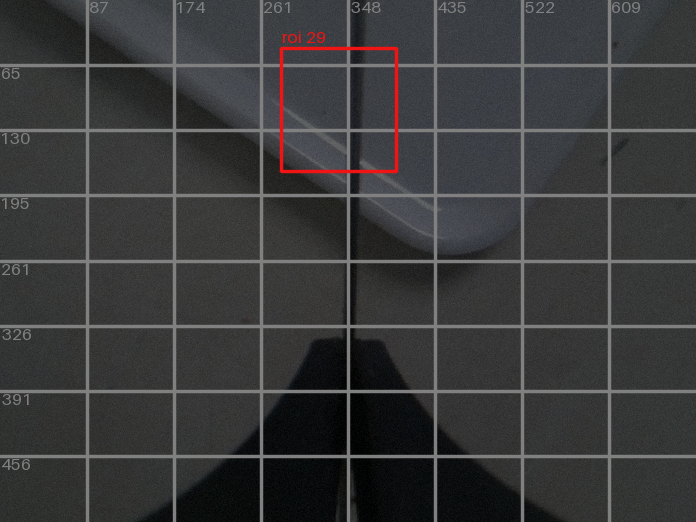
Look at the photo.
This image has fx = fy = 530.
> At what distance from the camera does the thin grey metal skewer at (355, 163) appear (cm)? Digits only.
19.5
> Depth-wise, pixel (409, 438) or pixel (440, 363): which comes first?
pixel (409, 438)
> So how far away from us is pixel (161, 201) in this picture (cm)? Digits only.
19.4
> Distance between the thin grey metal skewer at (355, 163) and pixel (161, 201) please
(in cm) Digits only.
7.1
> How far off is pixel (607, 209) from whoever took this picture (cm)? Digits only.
20.1
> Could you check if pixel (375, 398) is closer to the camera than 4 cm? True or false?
False
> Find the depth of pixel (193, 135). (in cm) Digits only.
19.4
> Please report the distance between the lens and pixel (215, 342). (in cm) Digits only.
19.6
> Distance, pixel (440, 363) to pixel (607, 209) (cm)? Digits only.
8.4
